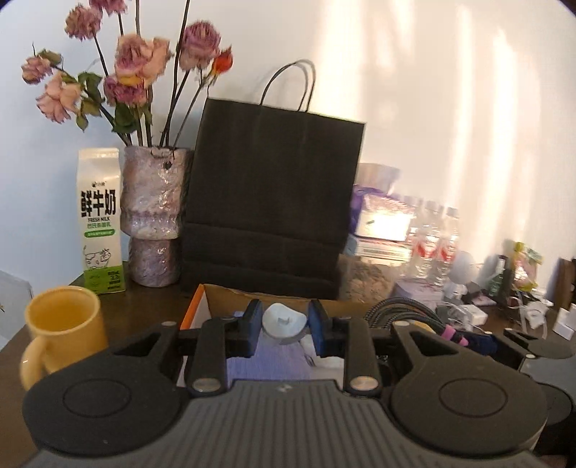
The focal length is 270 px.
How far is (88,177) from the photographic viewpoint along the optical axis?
307 mm

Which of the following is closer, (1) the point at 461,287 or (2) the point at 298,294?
(2) the point at 298,294

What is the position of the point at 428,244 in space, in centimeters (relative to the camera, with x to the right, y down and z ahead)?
(30.8, 0.9, 52.4)

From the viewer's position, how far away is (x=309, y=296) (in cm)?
45.4

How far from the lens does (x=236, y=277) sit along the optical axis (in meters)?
0.44

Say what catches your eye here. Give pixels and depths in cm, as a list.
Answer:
- matte black paper bag [274, 202]: 40.9 cm
- yellow glazed mug [65, 331]: 17.8 cm
- milk carton [101, 223]: 33.9 cm
- dark table [144, 302]: 38.6 cm
- rough vase [153, 216]: 38.7 cm
- open cardboard box [202, 299]: 31.9 cm

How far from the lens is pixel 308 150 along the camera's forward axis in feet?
1.28

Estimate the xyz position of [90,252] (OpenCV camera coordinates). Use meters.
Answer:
(-0.303, 0.019, 0.338)

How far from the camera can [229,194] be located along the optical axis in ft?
1.32

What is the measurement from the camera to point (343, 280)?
1.511 feet

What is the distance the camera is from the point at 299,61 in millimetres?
439

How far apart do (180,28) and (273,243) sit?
47.8 cm

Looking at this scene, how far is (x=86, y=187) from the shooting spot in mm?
309

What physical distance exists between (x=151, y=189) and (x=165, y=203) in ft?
0.10

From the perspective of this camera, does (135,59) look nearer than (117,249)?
Yes

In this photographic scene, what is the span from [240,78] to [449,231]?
55.6 centimetres

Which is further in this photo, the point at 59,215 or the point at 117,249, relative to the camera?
the point at 59,215

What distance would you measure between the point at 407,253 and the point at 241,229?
0.885 feet
